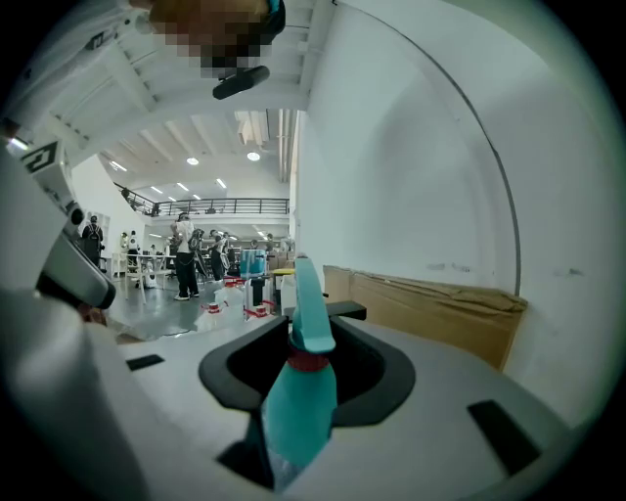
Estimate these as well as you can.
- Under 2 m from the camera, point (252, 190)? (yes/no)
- no
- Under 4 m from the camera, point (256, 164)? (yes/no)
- no
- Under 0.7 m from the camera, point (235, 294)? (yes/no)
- no
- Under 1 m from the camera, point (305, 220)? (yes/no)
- no
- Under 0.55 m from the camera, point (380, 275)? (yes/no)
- yes
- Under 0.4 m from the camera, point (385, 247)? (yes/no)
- yes
